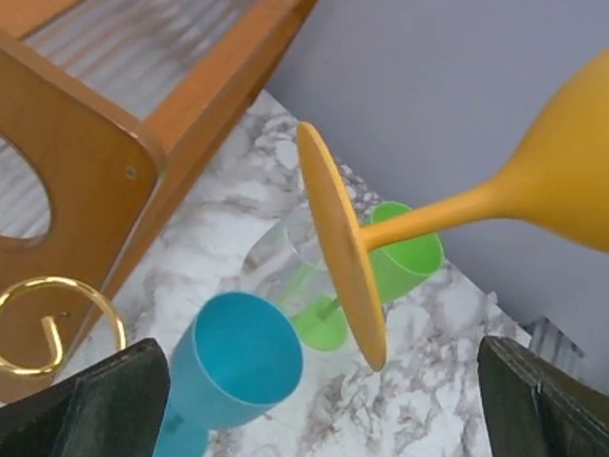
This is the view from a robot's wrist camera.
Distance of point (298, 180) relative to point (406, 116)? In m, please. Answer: I'd say 0.183 m.
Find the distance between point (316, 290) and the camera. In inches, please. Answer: Close to 19.3 in.
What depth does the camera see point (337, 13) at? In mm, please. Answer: Point (337, 13) sits about 828 mm away.
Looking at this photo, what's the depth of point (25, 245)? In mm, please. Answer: 337 mm, roughly.
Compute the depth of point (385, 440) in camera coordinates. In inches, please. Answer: It's roughly 24.5 in from the lens.
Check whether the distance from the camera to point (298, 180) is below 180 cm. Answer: yes
